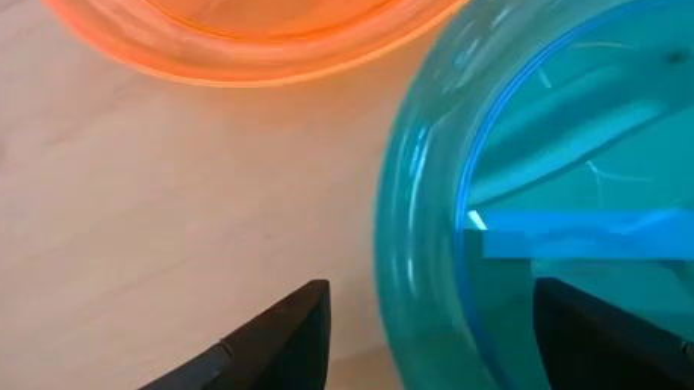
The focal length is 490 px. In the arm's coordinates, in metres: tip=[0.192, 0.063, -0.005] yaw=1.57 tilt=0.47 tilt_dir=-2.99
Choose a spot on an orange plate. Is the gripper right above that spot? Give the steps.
Orange plate: pixel (213, 12)
Going straight down, the gripper lands at: (428, 304)
Offset right in the image ≈ -0.058 m
Offset up in the image ≈ 0.079 m
Image right, in the arm's axes = (cos(yaw), sin(yaw)) = (cos(1.57), sin(1.57)) = (0.001, 1.000)
Image up, in the arm's axes = (-sin(yaw), cos(yaw)) = (-1.000, 0.001)
Move = offset right × image right + offset up × image up = -0.058 × (0.001, 1.000) + 0.079 × (-1.000, 0.001) = (-0.079, -0.058) m
Target = tip + move = (0.192, 0.063) + (-0.079, -0.058) = (0.113, 0.005) m
Length of the move = √((-0.079)² + (-0.058)²) = 0.098 m
Lined up (within 0.02 m)? 0.098 ≥ 0.02, so no
